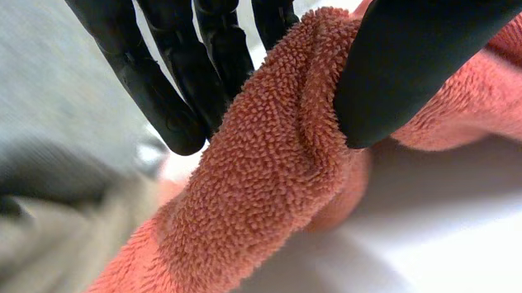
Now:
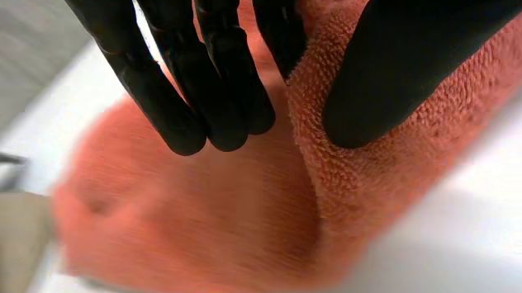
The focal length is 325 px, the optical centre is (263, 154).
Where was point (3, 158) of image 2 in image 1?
[155, 142]
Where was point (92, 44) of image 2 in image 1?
hidden
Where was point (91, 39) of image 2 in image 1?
hidden
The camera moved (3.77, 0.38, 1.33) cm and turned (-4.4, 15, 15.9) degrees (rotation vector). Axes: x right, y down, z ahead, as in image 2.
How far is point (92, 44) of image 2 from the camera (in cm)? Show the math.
In image 1: hidden, so can't triangulate
Depth ≈ 57.7 cm
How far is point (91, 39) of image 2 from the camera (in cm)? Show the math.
In image 1: hidden, so can't triangulate
Depth ≈ 58.2 cm
